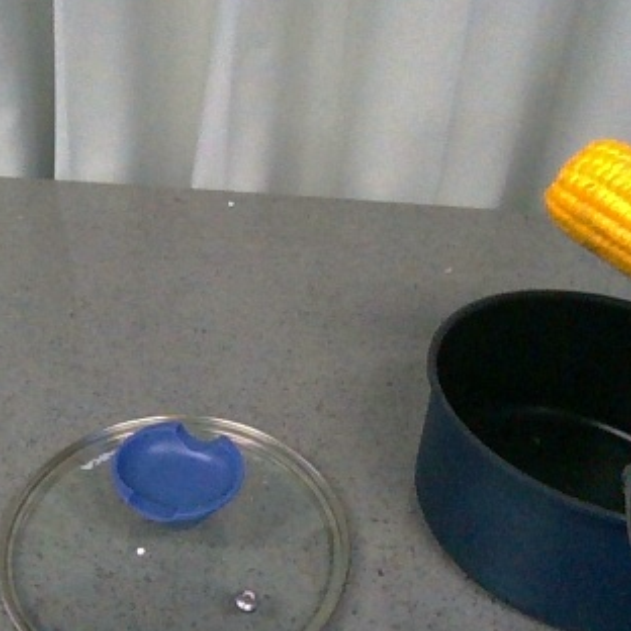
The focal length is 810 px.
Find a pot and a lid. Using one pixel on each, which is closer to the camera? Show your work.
Pot: at (607, 456), depth ≈ 45.2 cm
Lid: at (176, 555), depth ≈ 39.0 cm
Depths: 39.0 < 45.2
Closer to the camera: lid
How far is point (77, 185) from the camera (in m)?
0.759
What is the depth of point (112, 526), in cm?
40.5
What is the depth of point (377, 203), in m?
0.739
